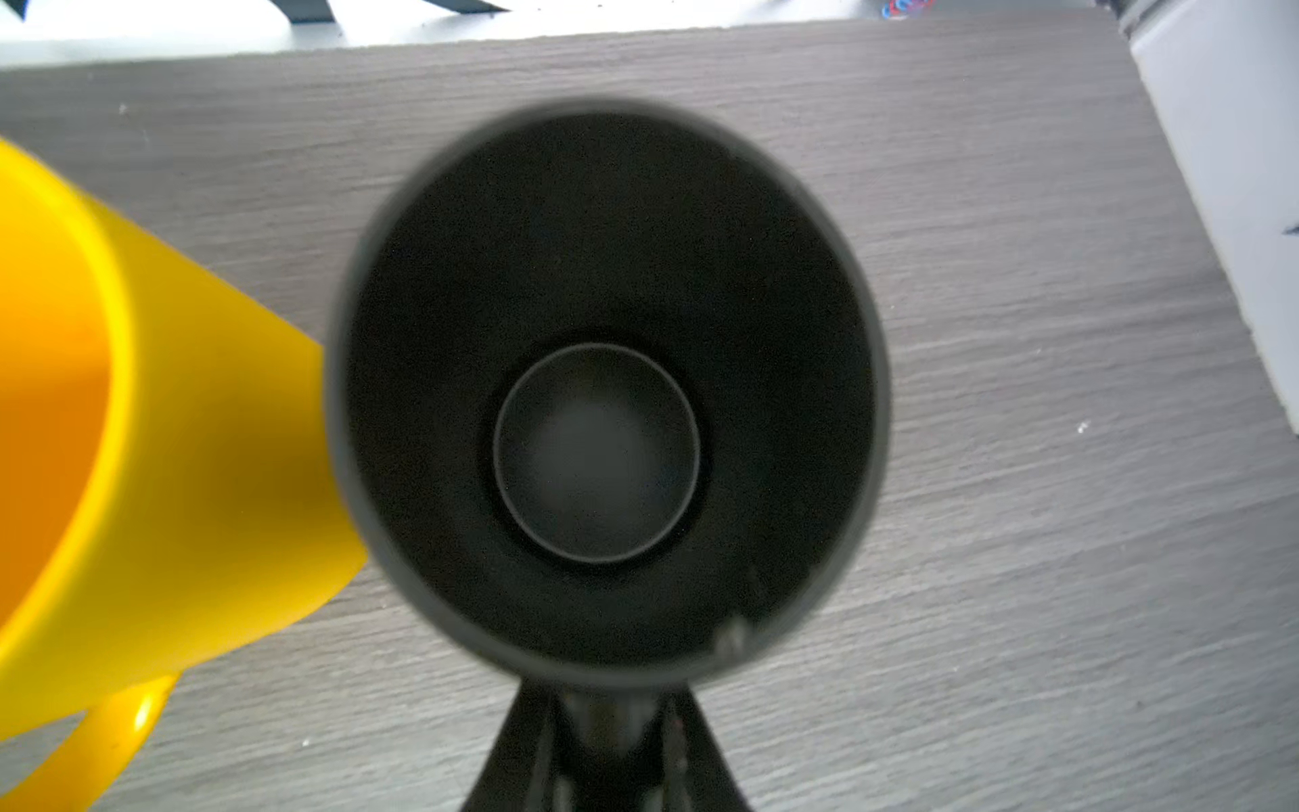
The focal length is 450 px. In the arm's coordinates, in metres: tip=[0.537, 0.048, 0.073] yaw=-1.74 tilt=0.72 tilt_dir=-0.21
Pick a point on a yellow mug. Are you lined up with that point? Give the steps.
Yellow mug: at (176, 457)
Where the gripper would land if lowered straight down: (614, 670)
Error right in the picture: about -0.061 m
Error up in the picture: about 0.035 m
Picture right, in the arm's axes = (cos(yaw), sin(yaw)) = (cos(-1.74), sin(-1.74)) = (-0.168, -0.986)
Picture up, in the arm's axes = (-sin(yaw), cos(yaw)) = (0.986, -0.168)
Move = error right * picture right + error up * picture up = -0.061 * (-0.168, -0.986) + 0.035 * (0.986, -0.168) = (0.045, 0.054) m
Target = tip + move = (0.537, 0.048) + (0.045, 0.054) = (0.582, 0.102) m
Distance to move = sqrt(0.045^2 + 0.054^2) = 0.070 m
Lined up (within 0.02 m)? 0.070 >= 0.02, so no
